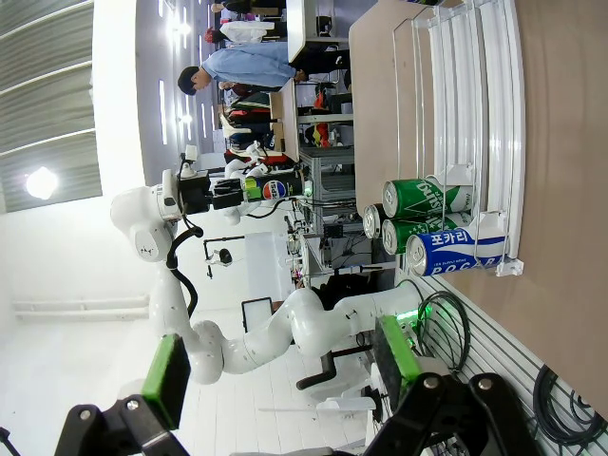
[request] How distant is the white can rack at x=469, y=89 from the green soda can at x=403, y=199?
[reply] Measured point to point, the green soda can at x=403, y=199 and the white can rack at x=469, y=89 are 0.204 m apart.
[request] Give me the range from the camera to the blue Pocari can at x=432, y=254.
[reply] The estimated depth of the blue Pocari can at x=432, y=254 from the camera is 0.381 m.
